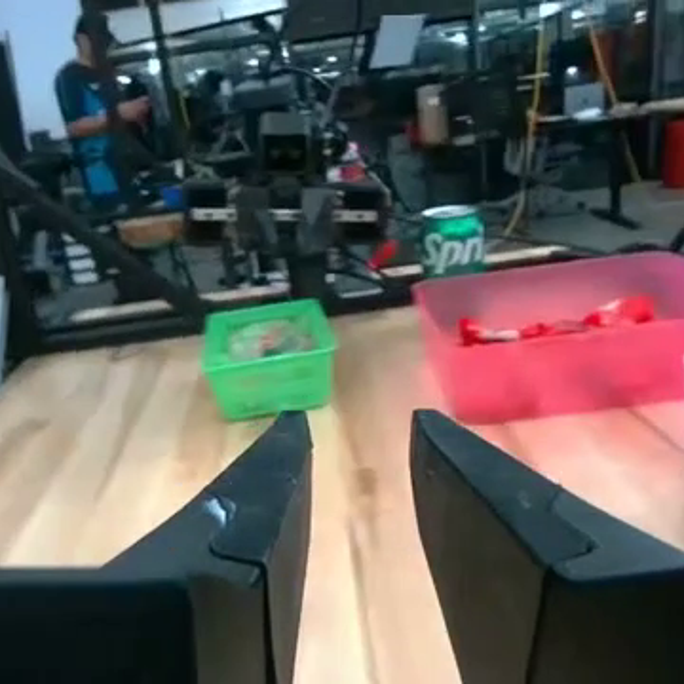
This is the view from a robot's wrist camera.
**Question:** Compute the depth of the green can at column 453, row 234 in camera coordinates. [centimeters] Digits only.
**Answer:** 62.4

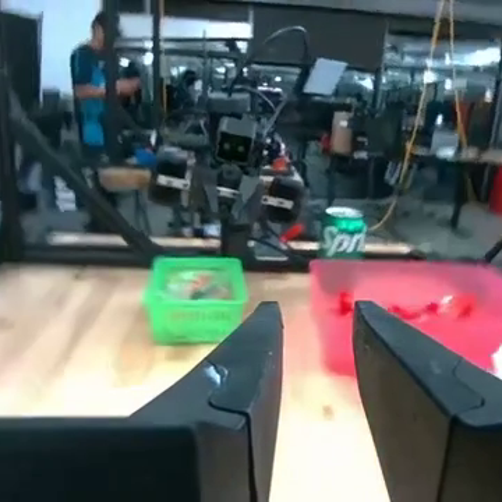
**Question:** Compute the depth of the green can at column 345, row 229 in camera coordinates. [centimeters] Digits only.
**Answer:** 63.3

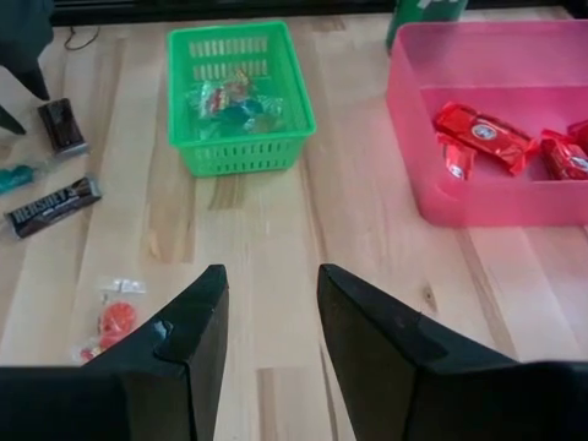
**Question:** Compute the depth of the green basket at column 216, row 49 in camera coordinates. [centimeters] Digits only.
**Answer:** 39.2

